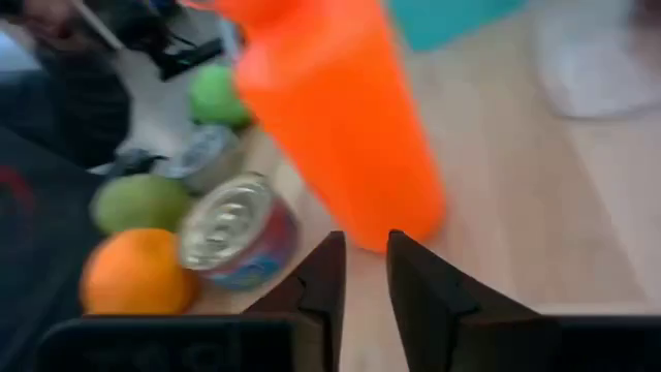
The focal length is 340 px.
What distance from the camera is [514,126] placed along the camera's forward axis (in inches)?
9.49

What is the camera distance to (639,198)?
0.171 meters

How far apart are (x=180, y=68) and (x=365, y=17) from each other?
29.79 inches

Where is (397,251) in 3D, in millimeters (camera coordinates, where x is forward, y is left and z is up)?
(90, -18, -17)

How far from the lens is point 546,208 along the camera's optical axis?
19.0cm

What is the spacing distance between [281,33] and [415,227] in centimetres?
12.8

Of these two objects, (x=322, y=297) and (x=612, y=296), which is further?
(x=612, y=296)

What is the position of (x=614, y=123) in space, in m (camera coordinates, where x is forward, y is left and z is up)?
(0.207, -0.176, 0.040)

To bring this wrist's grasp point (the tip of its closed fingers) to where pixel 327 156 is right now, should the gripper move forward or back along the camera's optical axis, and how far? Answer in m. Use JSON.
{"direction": "forward", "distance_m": 0.048}

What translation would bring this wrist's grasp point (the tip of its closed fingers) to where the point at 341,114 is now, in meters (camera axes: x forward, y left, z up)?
(0.034, 0.006, 0.050)

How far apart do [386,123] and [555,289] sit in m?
0.115

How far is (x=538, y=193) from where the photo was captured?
0.649ft

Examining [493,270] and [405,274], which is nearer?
[405,274]

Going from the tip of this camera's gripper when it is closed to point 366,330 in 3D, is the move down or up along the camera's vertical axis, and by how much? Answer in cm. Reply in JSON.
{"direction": "down", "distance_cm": 6.2}

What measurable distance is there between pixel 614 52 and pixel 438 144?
5.61 inches

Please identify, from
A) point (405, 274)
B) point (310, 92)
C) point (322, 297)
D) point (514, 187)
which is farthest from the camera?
point (514, 187)

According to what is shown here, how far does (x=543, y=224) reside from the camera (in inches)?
7.26

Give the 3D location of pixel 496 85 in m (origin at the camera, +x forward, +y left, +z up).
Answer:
(0.280, -0.138, 0.086)

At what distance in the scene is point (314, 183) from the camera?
17.6 cm

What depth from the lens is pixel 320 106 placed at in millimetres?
139

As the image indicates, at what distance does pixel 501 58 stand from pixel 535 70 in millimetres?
40

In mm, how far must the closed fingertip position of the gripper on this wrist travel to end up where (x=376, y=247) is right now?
103

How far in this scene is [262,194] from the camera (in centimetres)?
25.2

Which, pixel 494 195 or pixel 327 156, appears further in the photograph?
pixel 494 195

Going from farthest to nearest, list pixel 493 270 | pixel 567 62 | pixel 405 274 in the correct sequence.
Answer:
pixel 567 62, pixel 493 270, pixel 405 274

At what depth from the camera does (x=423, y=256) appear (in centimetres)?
8.3

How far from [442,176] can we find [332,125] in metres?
0.125
